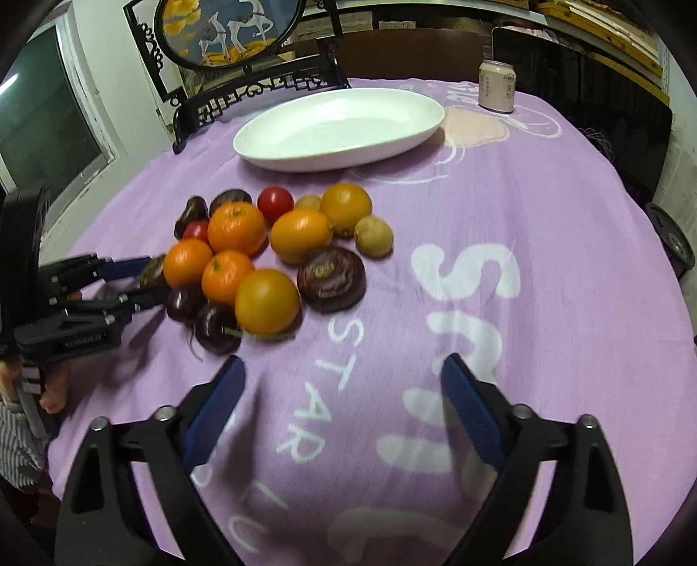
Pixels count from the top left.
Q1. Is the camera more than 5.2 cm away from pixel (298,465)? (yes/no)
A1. yes

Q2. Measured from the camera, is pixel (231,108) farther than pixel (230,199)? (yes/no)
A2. yes

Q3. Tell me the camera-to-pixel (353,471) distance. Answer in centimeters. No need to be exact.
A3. 10 cm

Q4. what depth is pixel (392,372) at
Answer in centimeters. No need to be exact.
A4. 13 cm

